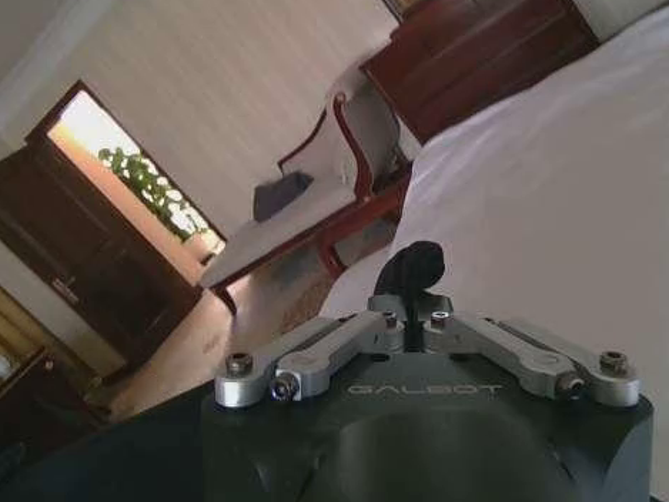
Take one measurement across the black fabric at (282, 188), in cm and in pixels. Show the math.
True size ≈ 44.2 cm
Opposite edges: (254, 209), (304, 173)
Size in pixels = √((304 - 254)² + (209 - 173)²) = 62 px
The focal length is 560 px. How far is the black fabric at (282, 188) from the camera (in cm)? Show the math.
Distance = focal length · true size / size in pixels = 560 · 44.2 / 62 = 399.2 cm
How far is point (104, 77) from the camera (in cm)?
426.9
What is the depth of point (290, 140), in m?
4.126
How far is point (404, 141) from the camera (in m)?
3.919
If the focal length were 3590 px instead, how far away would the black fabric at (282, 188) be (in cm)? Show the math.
Distance = focal length · true size / size in pixels = 3590 · 44.2 / 62 = 2559.3 cm
